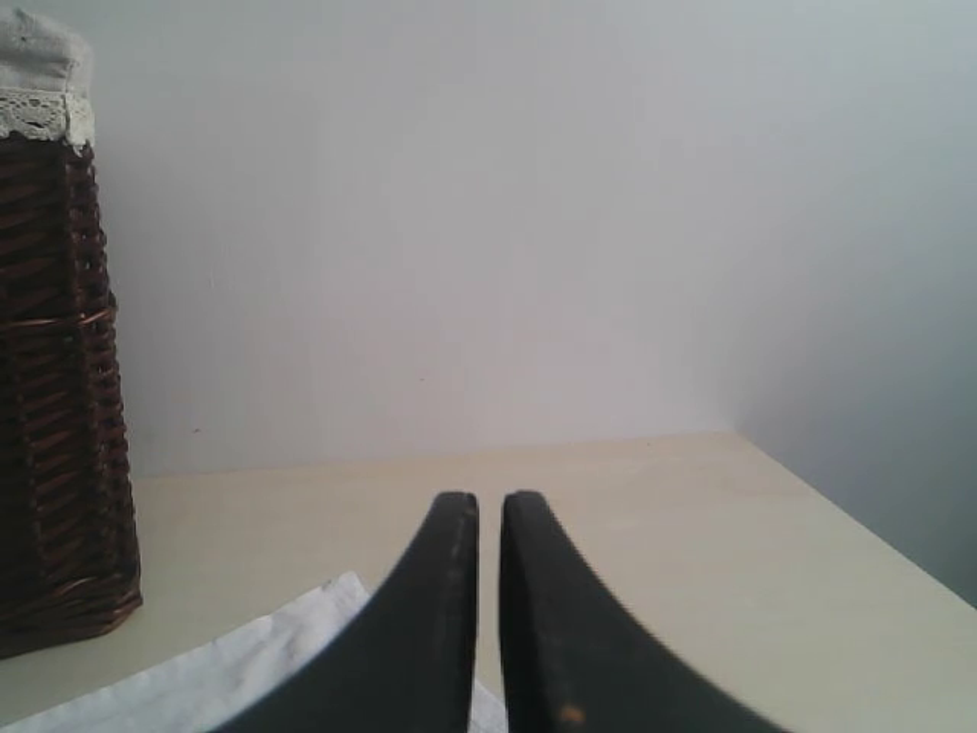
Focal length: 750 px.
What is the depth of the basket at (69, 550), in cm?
45.9
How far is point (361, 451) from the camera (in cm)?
72.5
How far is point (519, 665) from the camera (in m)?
0.093
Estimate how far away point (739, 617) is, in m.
0.505
